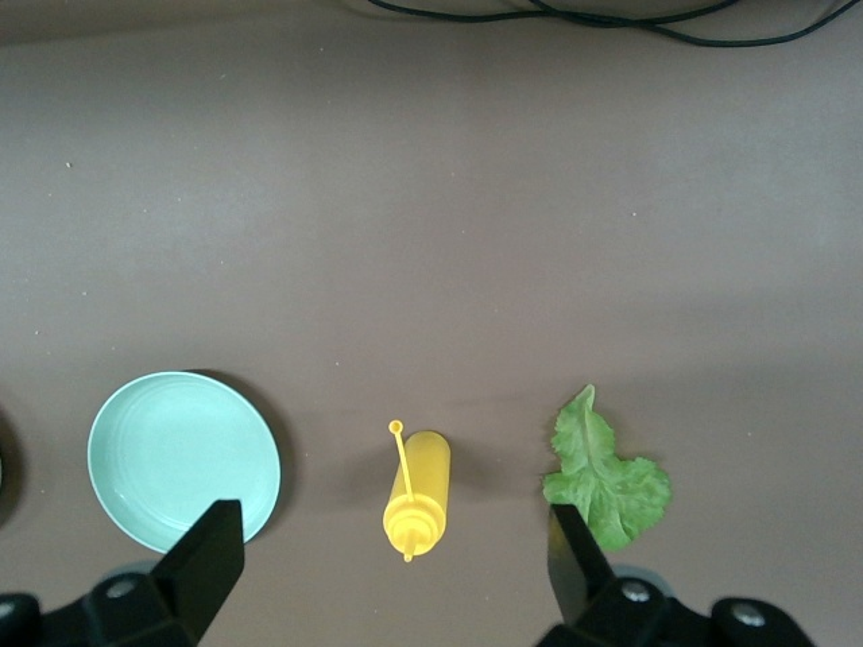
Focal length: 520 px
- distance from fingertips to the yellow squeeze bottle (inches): 9.1
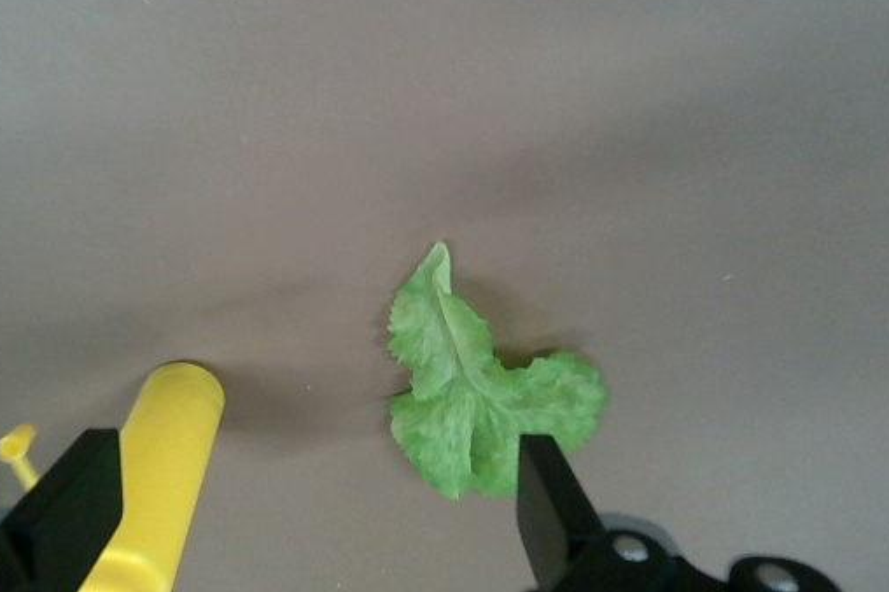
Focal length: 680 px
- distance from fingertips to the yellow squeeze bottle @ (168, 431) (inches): 7.8
